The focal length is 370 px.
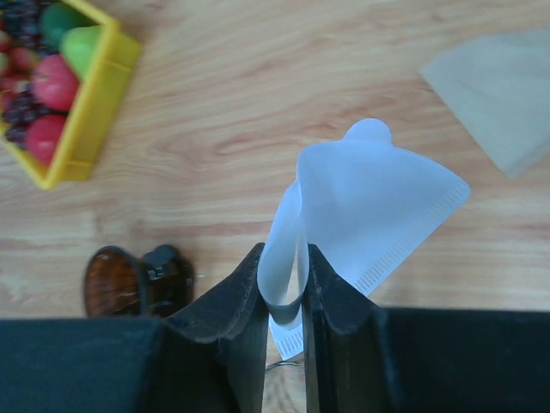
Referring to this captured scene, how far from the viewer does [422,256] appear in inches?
12.43

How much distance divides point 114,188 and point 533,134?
0.50 meters

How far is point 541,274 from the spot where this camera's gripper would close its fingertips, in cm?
23.9

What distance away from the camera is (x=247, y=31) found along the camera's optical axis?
0.42m

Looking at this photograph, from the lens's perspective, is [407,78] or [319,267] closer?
[319,267]

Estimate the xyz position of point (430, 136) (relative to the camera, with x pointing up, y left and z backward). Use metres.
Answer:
(0.061, -0.135, -0.314)

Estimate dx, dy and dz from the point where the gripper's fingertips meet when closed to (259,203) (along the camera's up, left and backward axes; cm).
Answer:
(2.1, 1.5, -25.4)

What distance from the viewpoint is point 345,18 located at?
357 mm

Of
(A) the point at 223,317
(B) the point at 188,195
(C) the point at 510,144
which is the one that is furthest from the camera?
(B) the point at 188,195

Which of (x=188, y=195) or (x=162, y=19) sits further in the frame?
(x=162, y=19)

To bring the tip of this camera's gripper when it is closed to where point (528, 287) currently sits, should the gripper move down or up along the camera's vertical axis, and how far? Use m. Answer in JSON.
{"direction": "down", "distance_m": 0.045}

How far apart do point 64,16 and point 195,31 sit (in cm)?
19.9

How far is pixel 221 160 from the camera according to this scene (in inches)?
17.00

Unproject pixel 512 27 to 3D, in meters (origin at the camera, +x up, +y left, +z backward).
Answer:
(0.142, -0.189, -0.284)

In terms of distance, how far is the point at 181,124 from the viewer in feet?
1.53

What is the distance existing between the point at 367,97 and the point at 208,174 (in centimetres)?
20.3

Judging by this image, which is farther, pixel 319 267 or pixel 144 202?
pixel 144 202

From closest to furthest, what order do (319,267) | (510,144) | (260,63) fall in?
1. (319,267)
2. (510,144)
3. (260,63)

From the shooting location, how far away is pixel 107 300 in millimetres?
439

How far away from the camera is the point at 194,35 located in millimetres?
459

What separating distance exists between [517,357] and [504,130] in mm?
308

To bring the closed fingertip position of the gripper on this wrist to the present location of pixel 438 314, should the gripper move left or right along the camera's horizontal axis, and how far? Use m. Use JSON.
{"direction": "right", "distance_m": 0.017}

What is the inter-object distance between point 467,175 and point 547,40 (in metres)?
0.12

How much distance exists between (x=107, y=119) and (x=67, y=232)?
19.8cm

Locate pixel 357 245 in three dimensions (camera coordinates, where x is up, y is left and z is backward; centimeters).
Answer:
(-1.7, -3.6, -15.9)

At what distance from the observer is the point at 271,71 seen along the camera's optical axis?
0.40 meters

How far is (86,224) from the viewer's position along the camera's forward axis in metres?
0.56
